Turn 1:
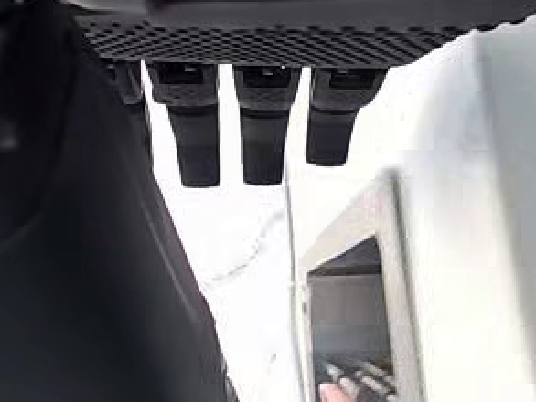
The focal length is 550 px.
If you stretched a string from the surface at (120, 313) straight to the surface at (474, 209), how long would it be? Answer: Estimated: 0.090 m.
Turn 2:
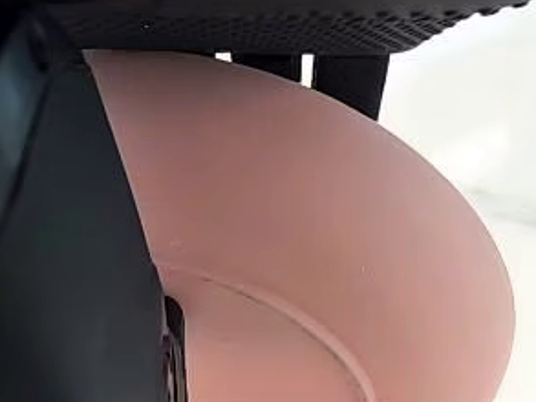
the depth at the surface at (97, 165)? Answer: Maybe 0.068 m.
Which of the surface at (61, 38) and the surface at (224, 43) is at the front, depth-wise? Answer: the surface at (61, 38)
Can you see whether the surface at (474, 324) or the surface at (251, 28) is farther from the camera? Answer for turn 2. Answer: The surface at (474, 324) is the more distant one.
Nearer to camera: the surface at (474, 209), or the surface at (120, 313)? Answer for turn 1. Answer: Should be the surface at (120, 313).
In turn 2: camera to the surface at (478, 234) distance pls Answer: Roughly 0.132 m.
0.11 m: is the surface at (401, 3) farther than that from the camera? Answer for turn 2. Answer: No
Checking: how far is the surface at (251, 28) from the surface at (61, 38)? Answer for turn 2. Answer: Looks like 0.027 m.
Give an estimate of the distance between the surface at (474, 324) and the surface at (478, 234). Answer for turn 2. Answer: ~0.021 m
